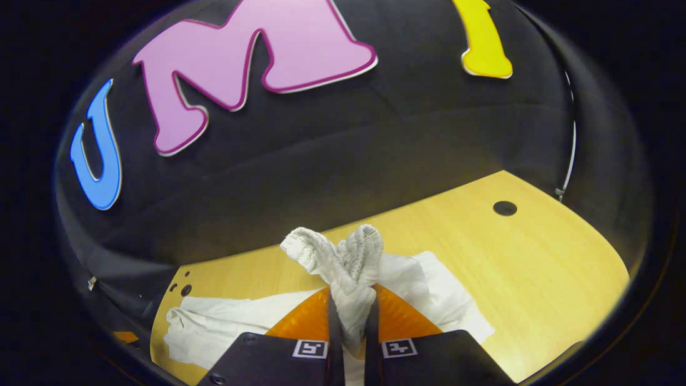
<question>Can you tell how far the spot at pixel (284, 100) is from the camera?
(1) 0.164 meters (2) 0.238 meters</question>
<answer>(2)</answer>
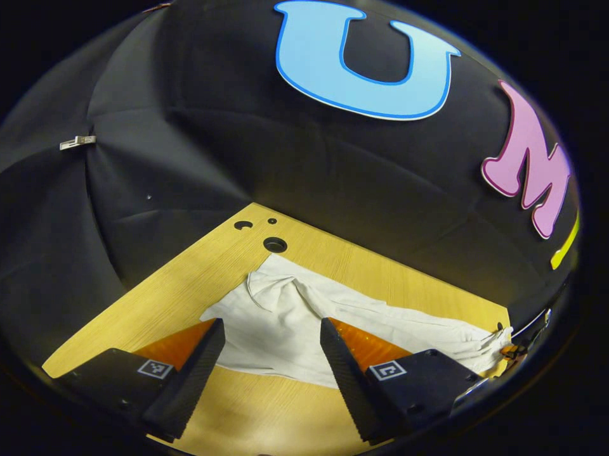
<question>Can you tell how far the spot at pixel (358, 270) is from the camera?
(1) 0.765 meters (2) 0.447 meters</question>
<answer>(2)</answer>
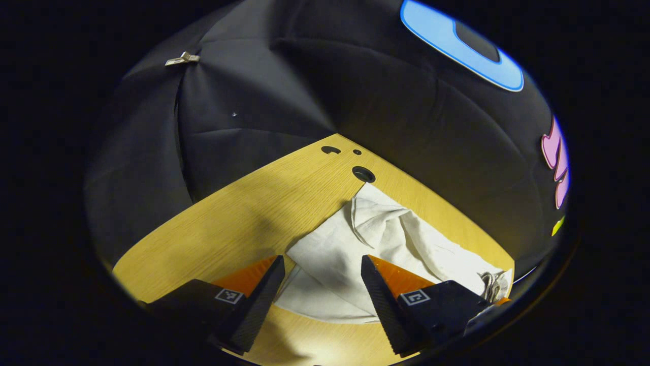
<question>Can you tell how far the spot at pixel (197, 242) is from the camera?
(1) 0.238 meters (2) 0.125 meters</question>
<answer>(2)</answer>
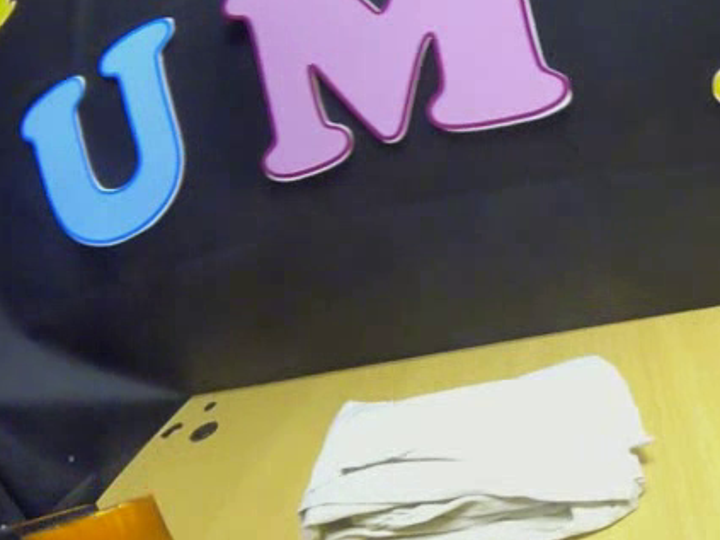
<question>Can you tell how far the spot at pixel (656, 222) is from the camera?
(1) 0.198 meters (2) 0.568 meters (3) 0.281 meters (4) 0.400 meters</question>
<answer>(2)</answer>
